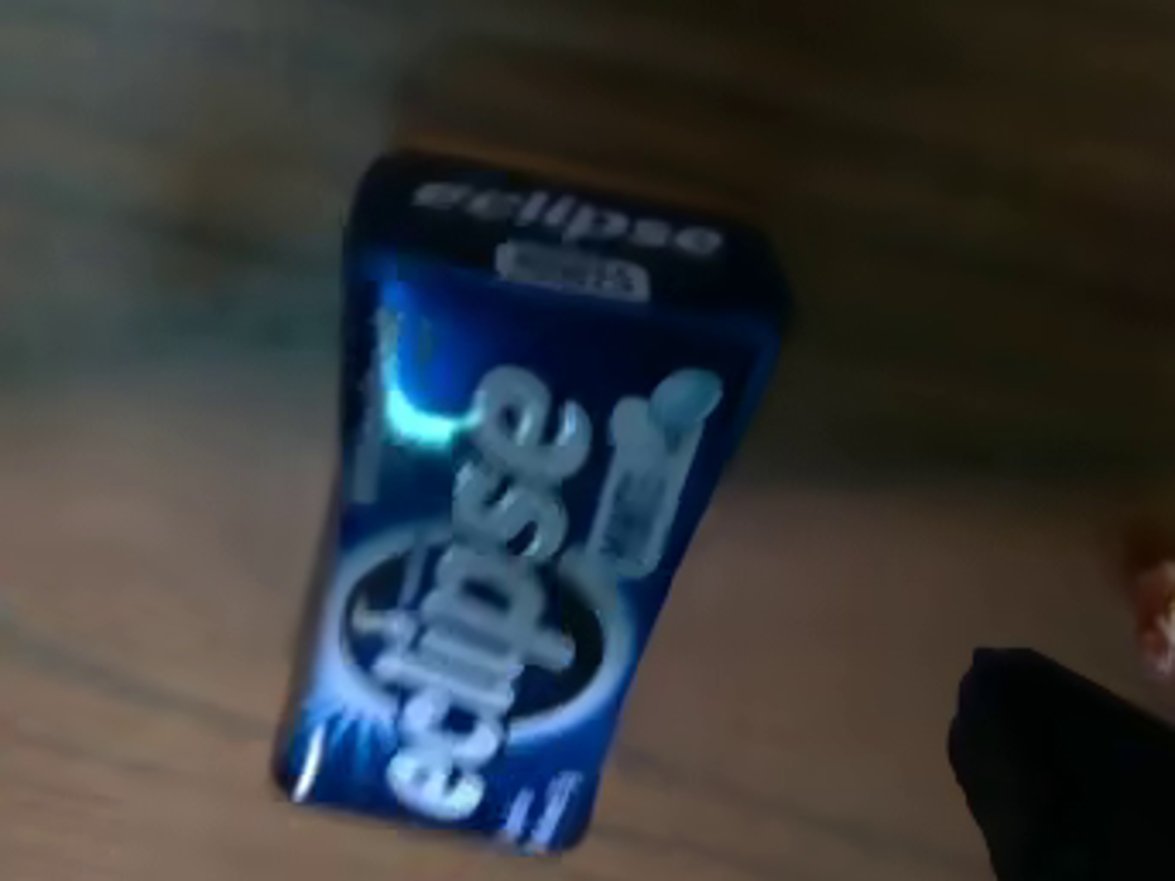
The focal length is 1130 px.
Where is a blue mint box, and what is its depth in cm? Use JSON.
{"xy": [563, 310], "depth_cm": 9.4}
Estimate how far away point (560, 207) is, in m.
0.107
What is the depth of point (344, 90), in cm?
11.0
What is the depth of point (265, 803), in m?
0.162
